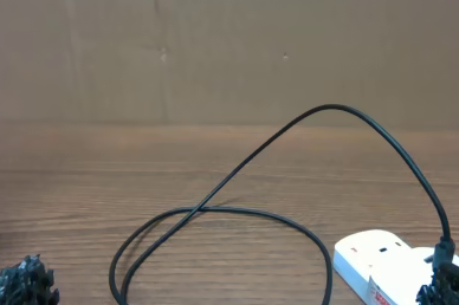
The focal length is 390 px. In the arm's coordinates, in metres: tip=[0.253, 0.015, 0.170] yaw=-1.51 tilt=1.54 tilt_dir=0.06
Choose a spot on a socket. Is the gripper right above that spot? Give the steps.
Socket: pixel (385, 272)
Going straight down, the gripper lands: below the picture
Gap right in the picture: about 0.097 m
Gap up in the picture: about 0.132 m
Picture right, in the arm's axes = (cos(yaw), sin(yaw)) = (cos(-1.51), sin(-1.51)) = (0.061, -0.998)
Picture up, in the arm's axes = (-sin(yaw), cos(yaw)) = (0.998, 0.061)
Move = gap right * picture right + gap up * picture up = 0.097 * (0.061, -0.998) + 0.132 * (0.998, 0.061) = (0.138, -0.089) m
Goal = tip + move = (0.253, 0.015) + (0.138, -0.089) = (0.391, -0.074) m
Distance to move = sqrt(0.138^2 + (-0.089)^2) = 0.164 m
Lined up (within 0.02 m)? 0.164 >= 0.02, so no
